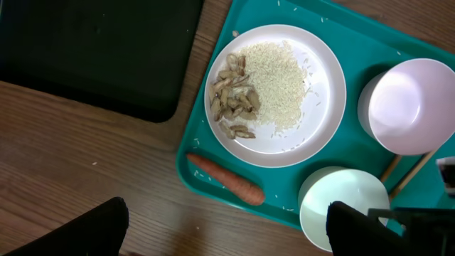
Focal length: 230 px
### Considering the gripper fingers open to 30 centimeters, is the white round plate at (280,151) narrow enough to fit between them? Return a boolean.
True

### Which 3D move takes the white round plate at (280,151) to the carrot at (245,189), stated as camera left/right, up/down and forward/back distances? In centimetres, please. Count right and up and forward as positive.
-5.1, -5.1, -1.3

